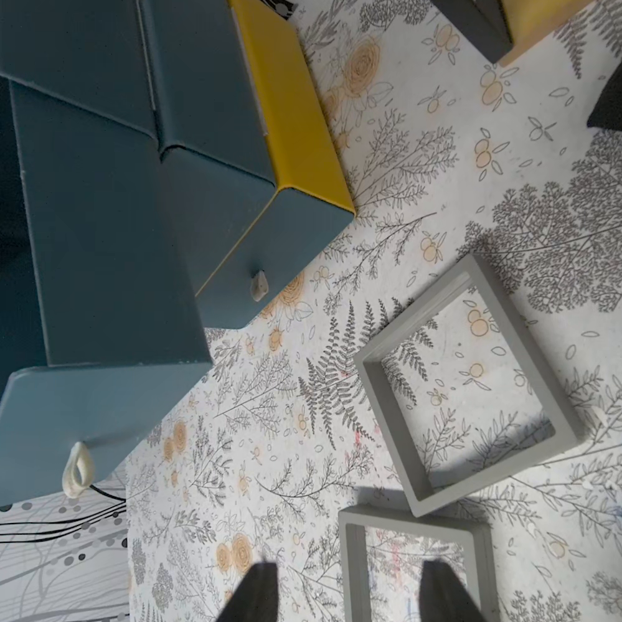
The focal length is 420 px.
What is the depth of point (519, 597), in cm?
23.1
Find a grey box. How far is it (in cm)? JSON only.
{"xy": [472, 272], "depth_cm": 23.7}
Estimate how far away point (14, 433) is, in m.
0.171
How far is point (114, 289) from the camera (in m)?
0.166
